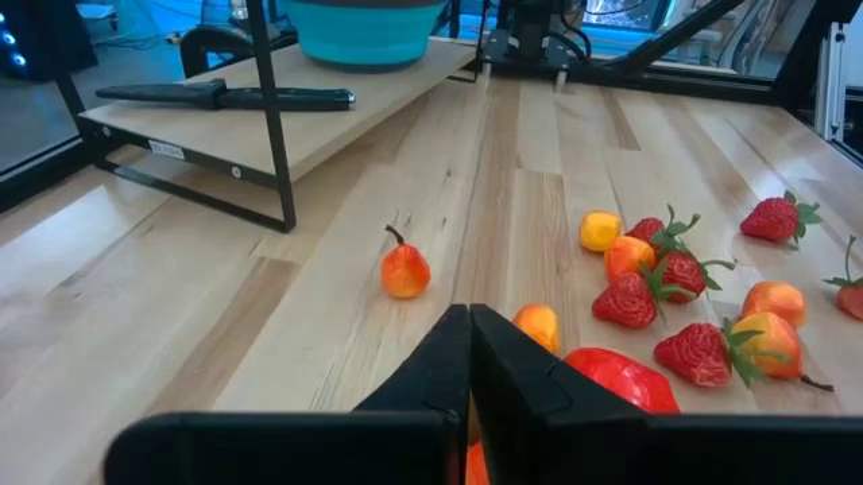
in-plane offset from the gripper's centerline to the fruit at 627,377 (centimetres; use signs: + is right and down) = (8.0, 7.2)
jaw tips to the fruit at 627,377 forward along the gripper's axis (centimetres) = 7.5
finger alignment to the knife at 208,94 (centimetres; use signs: + is right and down) = (-19.7, -5.1)
gripper advance to level with the knife at 208,94 (centimetres) = 27.9
